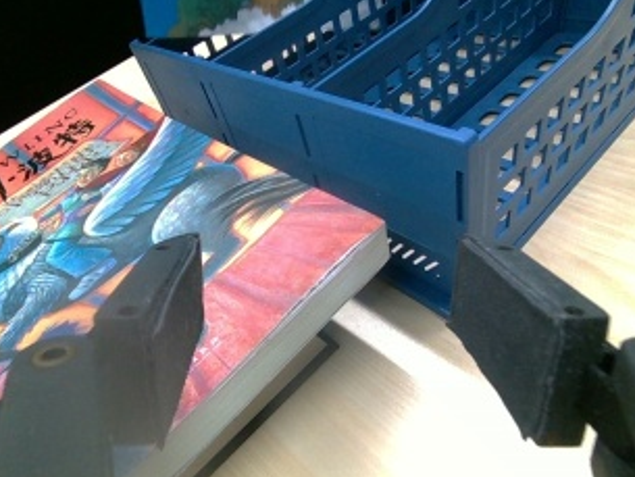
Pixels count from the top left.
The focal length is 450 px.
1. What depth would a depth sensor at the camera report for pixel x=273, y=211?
17.4 cm
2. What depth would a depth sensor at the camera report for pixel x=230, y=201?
18.5 cm
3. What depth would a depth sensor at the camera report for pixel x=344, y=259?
15.0 cm
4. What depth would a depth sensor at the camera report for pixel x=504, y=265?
8.6 cm
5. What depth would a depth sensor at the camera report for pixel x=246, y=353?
13.5 cm
